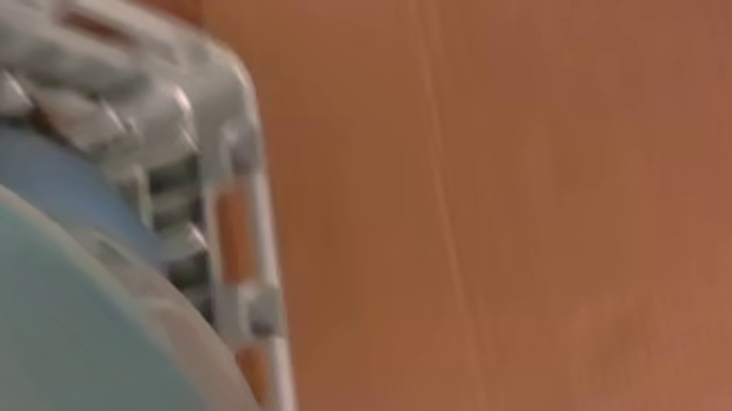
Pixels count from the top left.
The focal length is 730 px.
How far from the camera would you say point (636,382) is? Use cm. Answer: It's about 42.8 centimeters away.
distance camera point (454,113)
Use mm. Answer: It's about 476 millimeters away.
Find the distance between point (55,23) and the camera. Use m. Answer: That's 0.329 meters.
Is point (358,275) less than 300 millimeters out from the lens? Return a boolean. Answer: false
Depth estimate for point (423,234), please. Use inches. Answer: The camera is 19.0 inches from point (423,234).
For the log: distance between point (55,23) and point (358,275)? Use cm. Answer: 25.7 centimeters or so.
